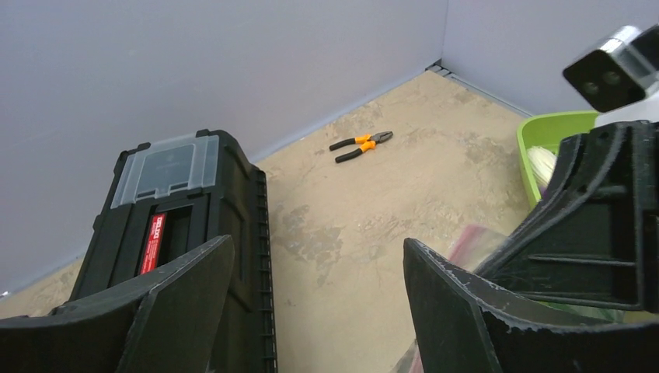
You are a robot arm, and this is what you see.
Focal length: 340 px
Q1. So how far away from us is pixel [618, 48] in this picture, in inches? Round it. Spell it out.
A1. eight inches

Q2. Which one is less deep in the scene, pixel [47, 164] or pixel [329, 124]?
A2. pixel [47, 164]

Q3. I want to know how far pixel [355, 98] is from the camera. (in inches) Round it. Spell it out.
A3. thirty-three inches

